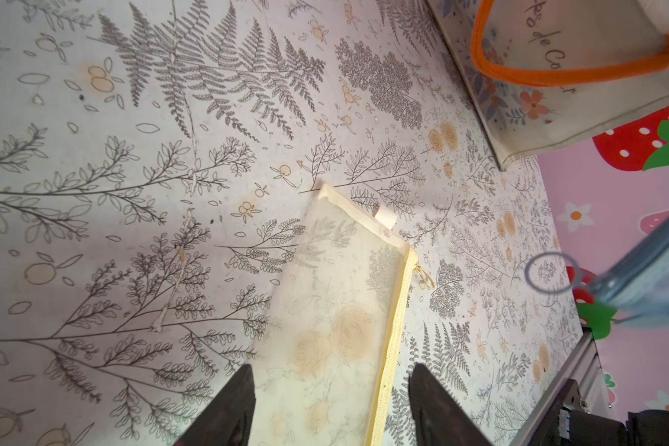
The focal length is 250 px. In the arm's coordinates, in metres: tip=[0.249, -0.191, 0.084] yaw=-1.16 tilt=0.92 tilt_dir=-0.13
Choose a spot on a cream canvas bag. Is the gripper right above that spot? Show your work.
Cream canvas bag: pixel (606, 77)
Spot straight below the gripper: (270, 348)
Gap right in the image ≈ 0.263 m
Gap up in the image ≈ 0.220 m
Image right, in the arm's axes = (cos(yaw), sin(yaw)) = (cos(-1.16), sin(-1.16)) = (0.399, -0.917)
Image up, in the arm's axes = (-sin(yaw), cos(yaw)) = (0.917, 0.399)
Move = gap right · image right + gap up · image up = 0.263 · (0.399, -0.917) + 0.220 · (0.917, 0.399) = (0.307, -0.153) m
New position = tip + move = (0.249, -0.191) + (0.307, -0.153) = (0.556, -0.344) m
Distance to move = √(0.307² + (-0.153)²) = 0.343 m
Lined up (within 0.02 m)? 0.343 ≥ 0.02, so no
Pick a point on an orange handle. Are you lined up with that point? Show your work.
Orange handle: pixel (567, 73)
Spot straight below the gripper: (270, 348)
Gap right in the image ≈ 0.259 m
Gap up in the image ≈ 0.243 m
Image right, in the arm's axes = (cos(yaw), sin(yaw)) = (cos(-1.16), sin(-1.16)) = (0.399, -0.917)
Image up, in the arm's axes = (-sin(yaw), cos(yaw)) = (0.917, 0.399)
Move = gap right · image right + gap up · image up = 0.259 · (0.399, -0.917) + 0.243 · (0.917, 0.399) = (0.326, -0.141) m
New position = tip + move = (0.249, -0.191) + (0.326, -0.141) = (0.575, -0.332) m
Distance to move = √(0.326² + (-0.141)²) = 0.355 m
Lined up (within 0.02 m)? 0.355 ≥ 0.02, so no
